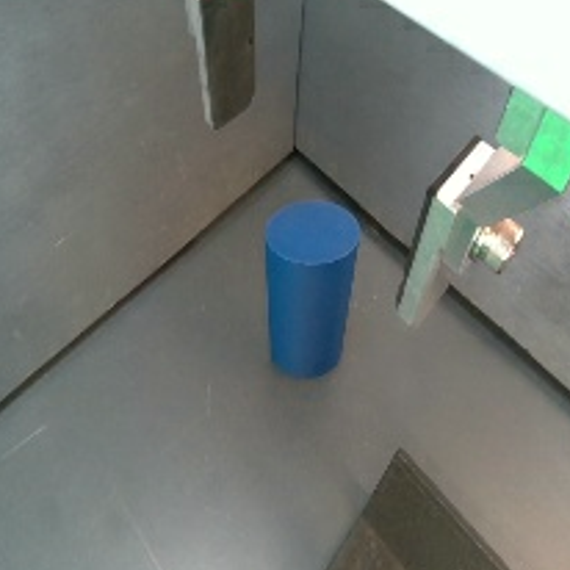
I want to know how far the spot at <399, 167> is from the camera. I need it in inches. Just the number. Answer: 14.0
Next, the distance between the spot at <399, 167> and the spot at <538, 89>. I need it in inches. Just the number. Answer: 11.7
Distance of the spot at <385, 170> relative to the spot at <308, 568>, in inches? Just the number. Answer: 9.3
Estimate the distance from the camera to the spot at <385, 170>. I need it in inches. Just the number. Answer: 14.3
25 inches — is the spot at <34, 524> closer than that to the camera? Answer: Yes.
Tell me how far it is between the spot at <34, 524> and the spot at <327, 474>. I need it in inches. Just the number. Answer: 7.3
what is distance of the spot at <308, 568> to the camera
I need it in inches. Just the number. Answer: 10.1
